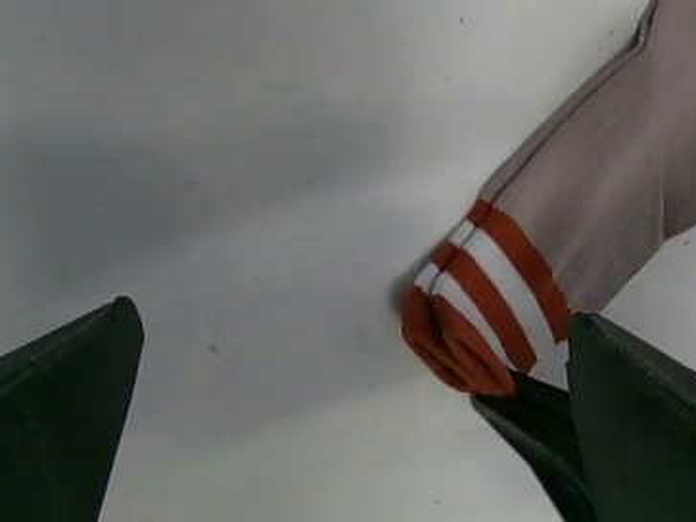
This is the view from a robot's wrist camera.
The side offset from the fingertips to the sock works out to eleven centimetres right.
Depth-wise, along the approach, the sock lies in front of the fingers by thirteen centimetres.
